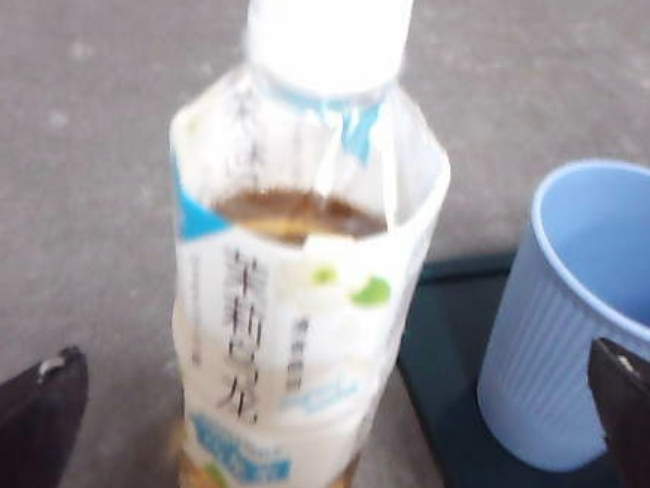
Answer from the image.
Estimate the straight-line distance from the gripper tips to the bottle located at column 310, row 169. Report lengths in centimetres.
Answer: Approximately 3.8 cm
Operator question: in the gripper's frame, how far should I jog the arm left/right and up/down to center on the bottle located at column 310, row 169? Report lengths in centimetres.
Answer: Left by 0.7 cm, up by 2.9 cm
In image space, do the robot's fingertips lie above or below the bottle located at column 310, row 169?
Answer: Below
